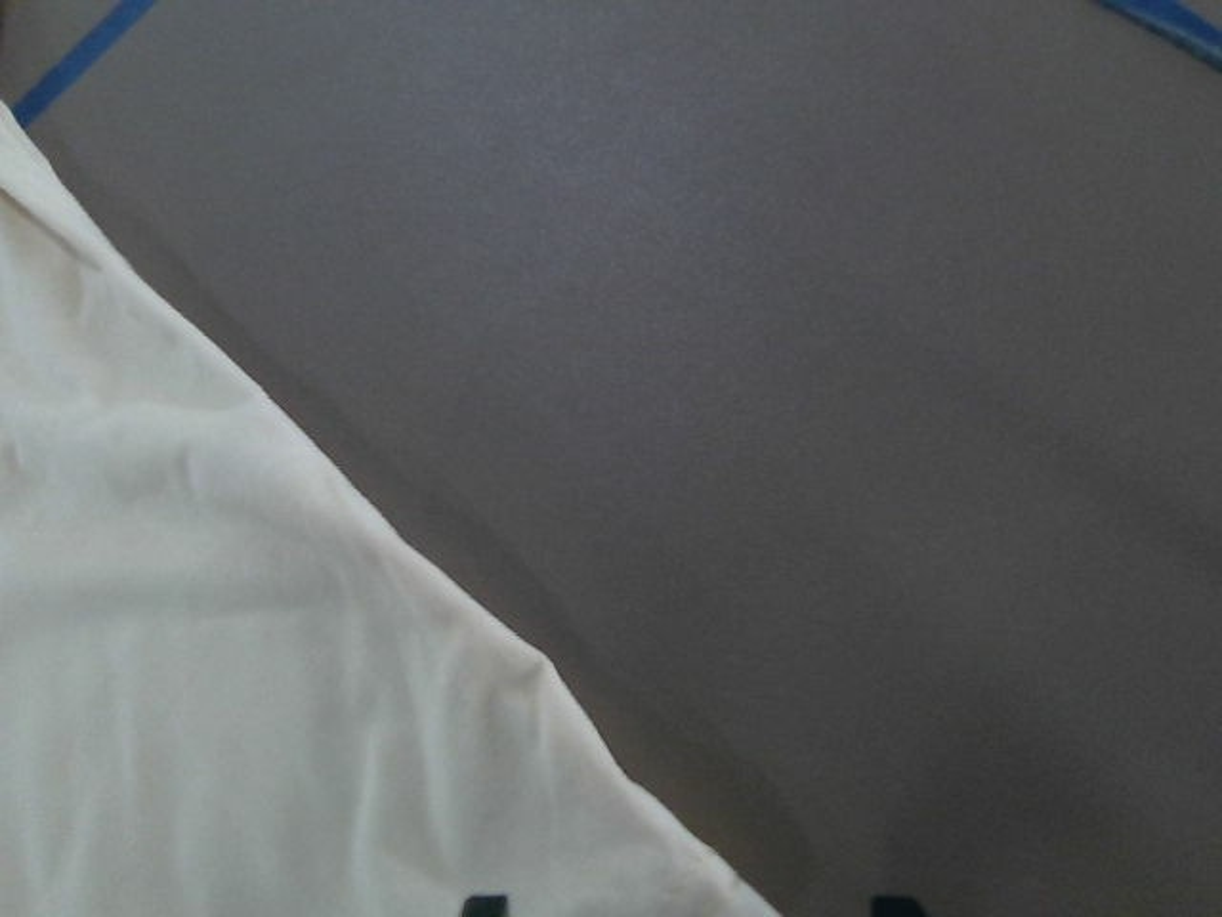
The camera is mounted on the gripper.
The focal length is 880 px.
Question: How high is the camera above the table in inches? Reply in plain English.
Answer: It's 7 inches up.

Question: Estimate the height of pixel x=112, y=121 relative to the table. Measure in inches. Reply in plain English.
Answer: Its height is 0 inches.

